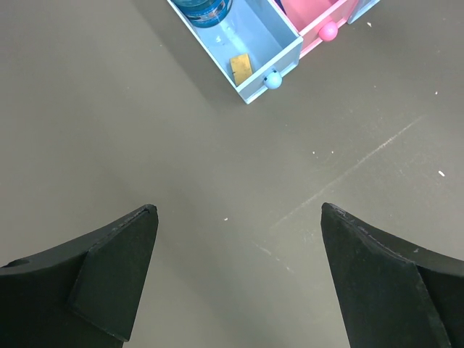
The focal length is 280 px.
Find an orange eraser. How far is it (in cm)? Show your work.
Pixel: (241, 65)
Edge pixels: (232, 71), (251, 66)
Apparent span = √((251 − 232)² + (71 − 66)²) = 20 px
True span ≈ 2.2 cm
Distance from the camera = focal length × true span ÷ apparent span = 280 × 2.2 ÷ 20 = 30.8 cm
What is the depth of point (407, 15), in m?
0.312
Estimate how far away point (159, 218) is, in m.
0.353
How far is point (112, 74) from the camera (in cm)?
35.0
